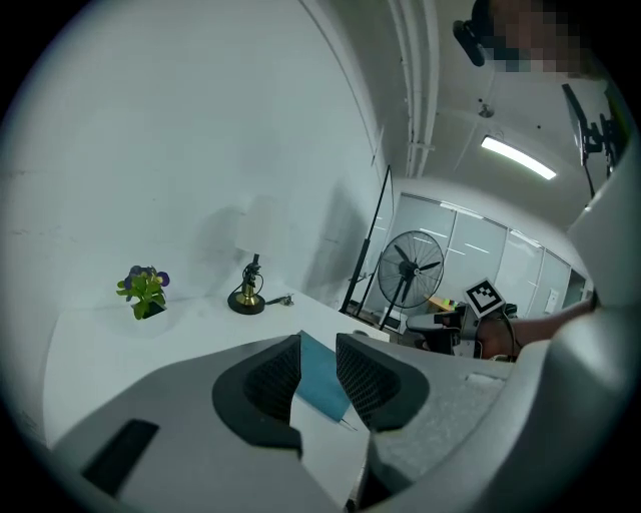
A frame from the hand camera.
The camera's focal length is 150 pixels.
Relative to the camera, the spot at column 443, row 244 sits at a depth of 225 cm.
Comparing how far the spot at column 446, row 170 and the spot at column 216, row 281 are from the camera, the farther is the spot at column 446, row 170.
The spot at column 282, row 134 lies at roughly 50 cm from the camera.
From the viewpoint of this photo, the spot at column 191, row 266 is 39 cm away.
